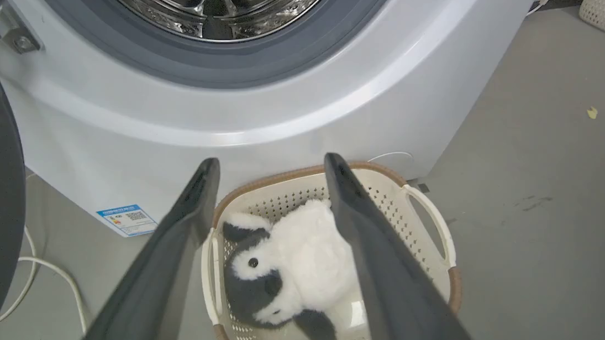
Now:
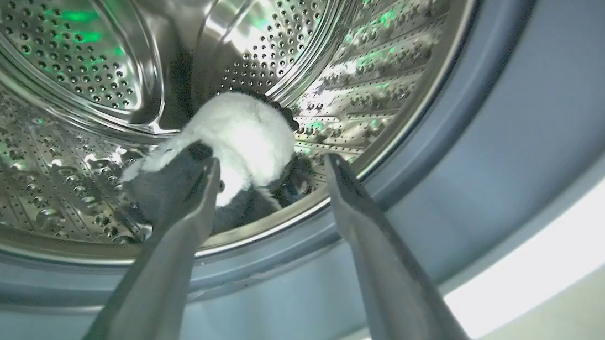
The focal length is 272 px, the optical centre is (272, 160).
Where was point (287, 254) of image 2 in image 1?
[283, 34]
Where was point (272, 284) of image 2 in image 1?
[274, 47]
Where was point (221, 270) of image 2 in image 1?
[247, 46]
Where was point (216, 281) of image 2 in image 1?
[244, 50]
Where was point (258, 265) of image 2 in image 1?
[267, 42]
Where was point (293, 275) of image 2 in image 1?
[285, 41]
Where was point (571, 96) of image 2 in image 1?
out of view
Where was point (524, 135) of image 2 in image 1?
out of view
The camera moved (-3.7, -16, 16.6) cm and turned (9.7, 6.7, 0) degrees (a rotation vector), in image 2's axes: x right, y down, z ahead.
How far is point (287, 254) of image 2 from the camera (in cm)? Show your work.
Same point in image 1: (283, 34)
Lens distortion: small
With the camera's turn undone = (283, 34) rotated by (-9.7, -6.7, 0) degrees = (251, 86)
Shift in y = 86 - 254 = -168 px
Pixels from centre = 86 - 160 = -74 px
Depth = (focal length × move down - pixels from centre × move ahead) / shift = (272 × (-16) - (-74) × 16.6) / (-168) = (-4352 - (-1228.4)) / (-168) = -3123.6 / (-168) = 18.6 cm
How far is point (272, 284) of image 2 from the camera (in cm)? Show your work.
Same point in image 1: (274, 47)
Lens distortion: small
With the camera's turn undone = (274, 47) rotated by (-9.7, -6.7, 0) degrees = (243, 97)
Shift in y = 97 - 284 = -187 px
Pixels from centre = 97 - 160 = -63 px
Depth = (focal length × move down - pixels from centre × move ahead) / shift = (272 × (-16) - (-63) × 16.6) / (-187) = (-4352 - (-1045.8)) / (-187) = -3306.2 / (-187) = 17.7 cm
